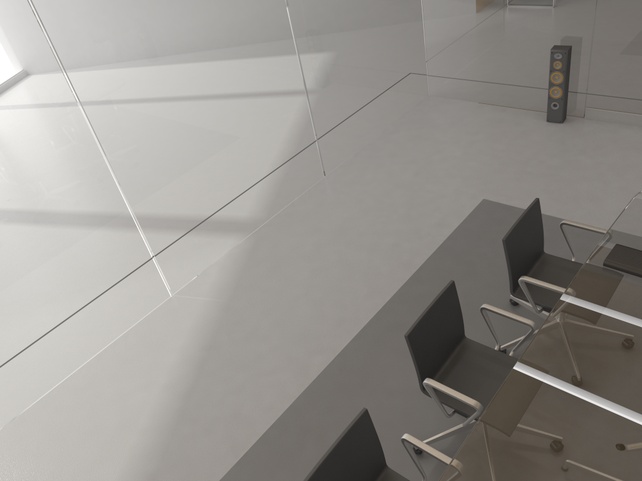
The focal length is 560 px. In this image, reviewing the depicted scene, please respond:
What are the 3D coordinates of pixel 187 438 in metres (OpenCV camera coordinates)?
(-0.78, 1.16, 3.27)

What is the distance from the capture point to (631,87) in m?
4.84

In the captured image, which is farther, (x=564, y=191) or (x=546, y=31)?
(x=546, y=31)

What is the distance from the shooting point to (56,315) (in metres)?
3.66

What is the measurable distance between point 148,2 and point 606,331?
3.21 meters

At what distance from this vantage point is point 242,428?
325 centimetres

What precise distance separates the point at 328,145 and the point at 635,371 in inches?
140

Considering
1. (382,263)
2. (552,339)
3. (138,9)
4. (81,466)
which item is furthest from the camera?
(382,263)

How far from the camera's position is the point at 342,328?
3722mm

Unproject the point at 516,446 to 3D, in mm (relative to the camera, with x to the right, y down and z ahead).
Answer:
(730, 769, 2077)

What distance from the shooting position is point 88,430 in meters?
3.45

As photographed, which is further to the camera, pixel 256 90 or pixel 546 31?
pixel 546 31

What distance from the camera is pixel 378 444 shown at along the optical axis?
233 centimetres

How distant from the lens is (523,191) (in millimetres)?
4547

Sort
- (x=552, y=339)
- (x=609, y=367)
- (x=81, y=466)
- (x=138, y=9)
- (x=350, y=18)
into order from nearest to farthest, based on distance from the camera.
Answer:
(x=609, y=367), (x=552, y=339), (x=81, y=466), (x=138, y=9), (x=350, y=18)

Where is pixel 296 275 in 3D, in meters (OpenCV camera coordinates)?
(-0.18, 0.27, 4.25)

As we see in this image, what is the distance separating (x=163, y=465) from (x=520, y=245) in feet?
7.70

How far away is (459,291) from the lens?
3.78 metres

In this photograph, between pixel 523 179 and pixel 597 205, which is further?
pixel 523 179

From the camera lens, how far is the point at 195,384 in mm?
3579

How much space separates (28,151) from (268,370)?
195 centimetres

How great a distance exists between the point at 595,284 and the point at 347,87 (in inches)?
128

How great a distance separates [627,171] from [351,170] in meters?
2.35
